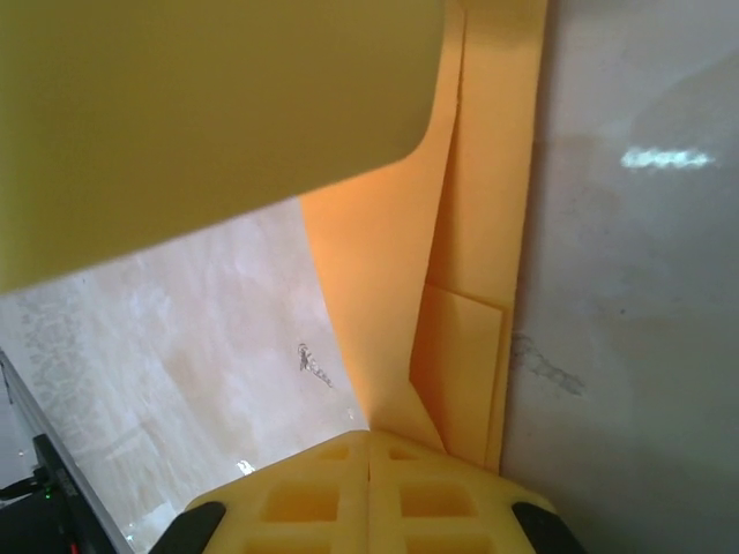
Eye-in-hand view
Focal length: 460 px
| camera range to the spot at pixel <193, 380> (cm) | 15.4 |
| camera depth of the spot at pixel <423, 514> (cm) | 7.1 |
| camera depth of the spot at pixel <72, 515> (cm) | 36.1 |
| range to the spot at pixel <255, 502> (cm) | 6.4 |
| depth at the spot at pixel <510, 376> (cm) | 6.9 |
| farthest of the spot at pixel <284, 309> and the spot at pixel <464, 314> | spot at pixel <284, 309> |
